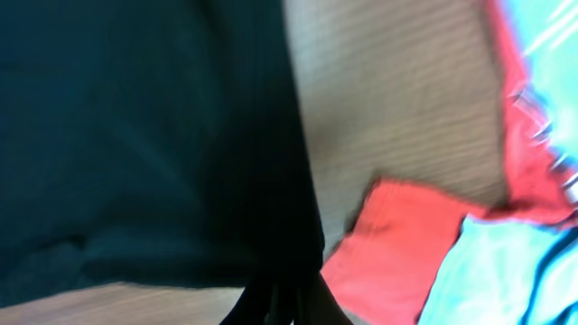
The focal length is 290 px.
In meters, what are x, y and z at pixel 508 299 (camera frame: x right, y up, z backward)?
(0.217, -0.135, -0.283)

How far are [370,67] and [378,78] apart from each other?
0.49 inches

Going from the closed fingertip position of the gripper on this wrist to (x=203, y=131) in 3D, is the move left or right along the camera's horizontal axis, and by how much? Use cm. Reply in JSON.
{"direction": "left", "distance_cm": 7.3}

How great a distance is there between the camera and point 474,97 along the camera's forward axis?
0.833ft

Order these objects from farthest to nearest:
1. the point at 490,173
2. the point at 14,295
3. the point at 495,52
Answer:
the point at 14,295, the point at 490,173, the point at 495,52

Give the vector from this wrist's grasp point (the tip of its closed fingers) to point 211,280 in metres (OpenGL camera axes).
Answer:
(-0.075, -0.086, -0.201)

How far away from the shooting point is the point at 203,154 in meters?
0.267

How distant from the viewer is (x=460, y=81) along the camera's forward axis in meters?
0.251

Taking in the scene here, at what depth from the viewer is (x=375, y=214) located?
0.274 m

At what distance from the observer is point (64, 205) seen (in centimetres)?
27.2

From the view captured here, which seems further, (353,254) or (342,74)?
(353,254)

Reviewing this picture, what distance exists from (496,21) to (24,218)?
0.447 metres

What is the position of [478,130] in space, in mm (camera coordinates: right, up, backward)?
(171, 28, -260)

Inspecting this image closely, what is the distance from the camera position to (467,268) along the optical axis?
28.1 cm

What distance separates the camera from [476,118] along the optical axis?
258mm

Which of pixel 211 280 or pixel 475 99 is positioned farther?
pixel 211 280

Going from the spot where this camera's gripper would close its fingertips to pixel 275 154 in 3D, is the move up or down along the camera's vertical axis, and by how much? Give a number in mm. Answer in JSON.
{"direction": "up", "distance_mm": 41}

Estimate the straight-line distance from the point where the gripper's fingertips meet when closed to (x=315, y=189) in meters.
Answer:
0.183

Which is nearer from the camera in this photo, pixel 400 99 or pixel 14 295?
pixel 400 99

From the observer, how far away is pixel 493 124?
25.8 cm

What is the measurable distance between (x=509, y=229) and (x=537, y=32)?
0.168m

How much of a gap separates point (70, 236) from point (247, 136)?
7.84 inches

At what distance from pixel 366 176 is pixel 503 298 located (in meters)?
0.183

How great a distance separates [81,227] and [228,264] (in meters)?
0.144

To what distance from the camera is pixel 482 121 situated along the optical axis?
10.16 inches

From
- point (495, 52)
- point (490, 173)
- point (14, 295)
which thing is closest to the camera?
point (495, 52)

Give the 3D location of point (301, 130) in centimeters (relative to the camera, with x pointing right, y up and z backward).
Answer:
(1.3, 2.8, -26.4)
